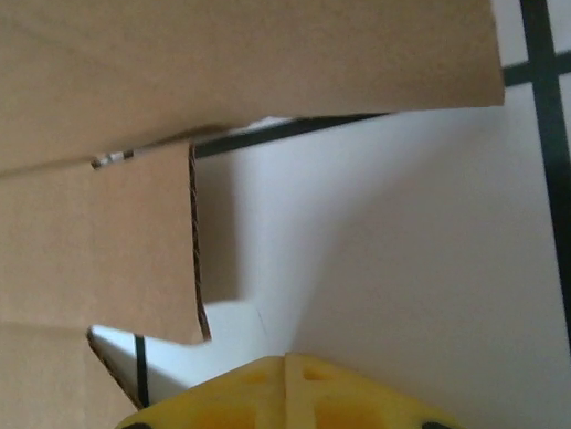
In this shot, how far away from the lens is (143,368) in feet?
0.379

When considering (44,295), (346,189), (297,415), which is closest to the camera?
(297,415)

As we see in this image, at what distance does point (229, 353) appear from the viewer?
103mm

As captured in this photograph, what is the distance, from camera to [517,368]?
0.245 ft

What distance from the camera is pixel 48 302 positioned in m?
0.136

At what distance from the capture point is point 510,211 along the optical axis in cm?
7.6

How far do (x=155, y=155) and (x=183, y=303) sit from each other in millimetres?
37

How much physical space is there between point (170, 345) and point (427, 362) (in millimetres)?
64

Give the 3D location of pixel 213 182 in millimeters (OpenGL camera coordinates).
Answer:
(-18, 8, -107)

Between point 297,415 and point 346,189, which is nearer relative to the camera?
point 297,415

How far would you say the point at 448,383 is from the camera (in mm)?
80

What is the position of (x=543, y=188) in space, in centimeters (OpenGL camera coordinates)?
(4.4, 0.4, -7.4)

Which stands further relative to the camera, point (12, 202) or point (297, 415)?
point (12, 202)

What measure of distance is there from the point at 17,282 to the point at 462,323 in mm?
139

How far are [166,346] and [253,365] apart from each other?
3.8cm

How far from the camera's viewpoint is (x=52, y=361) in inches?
5.26

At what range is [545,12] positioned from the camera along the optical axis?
0.075m

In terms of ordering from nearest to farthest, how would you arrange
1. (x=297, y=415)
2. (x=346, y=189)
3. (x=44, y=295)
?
(x=297, y=415)
(x=346, y=189)
(x=44, y=295)

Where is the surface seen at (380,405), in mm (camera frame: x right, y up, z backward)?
(15, -30, -69)

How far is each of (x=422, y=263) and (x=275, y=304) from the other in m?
0.033

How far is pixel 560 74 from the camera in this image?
74 mm

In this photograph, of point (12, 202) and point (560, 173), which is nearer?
point (560, 173)

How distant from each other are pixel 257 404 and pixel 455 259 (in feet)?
0.142
